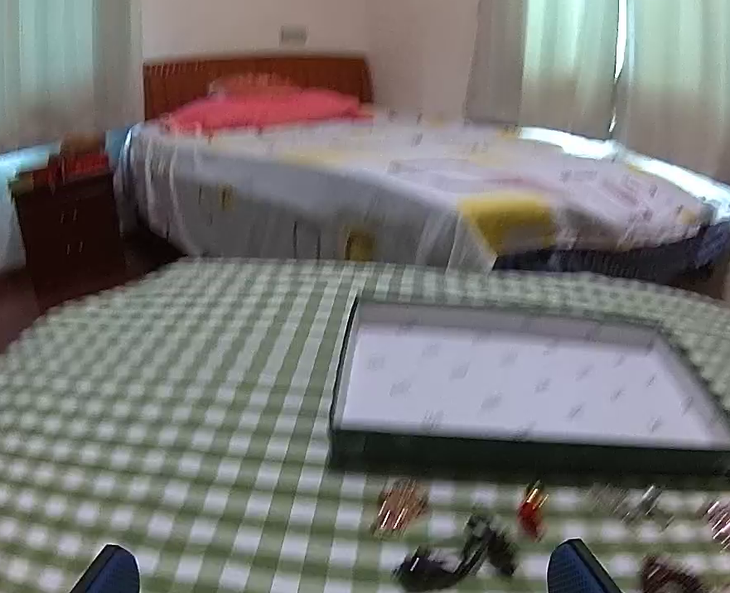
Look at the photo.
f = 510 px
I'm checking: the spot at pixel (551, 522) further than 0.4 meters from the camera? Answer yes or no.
No

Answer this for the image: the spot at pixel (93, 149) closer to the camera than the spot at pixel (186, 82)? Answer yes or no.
Yes

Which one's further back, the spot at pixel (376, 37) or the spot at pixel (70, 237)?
The spot at pixel (376, 37)

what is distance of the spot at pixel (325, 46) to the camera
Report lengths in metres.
Approximately 2.81 meters

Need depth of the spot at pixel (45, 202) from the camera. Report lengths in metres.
Approximately 1.81 meters

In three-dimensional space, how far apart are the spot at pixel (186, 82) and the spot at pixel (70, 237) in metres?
Approximately 0.99 meters

